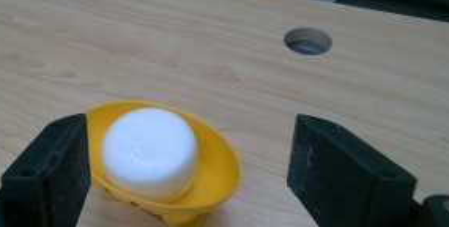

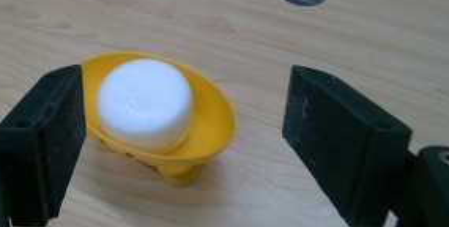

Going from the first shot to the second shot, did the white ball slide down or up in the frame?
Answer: Up
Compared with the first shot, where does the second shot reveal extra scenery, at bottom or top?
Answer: Bottom
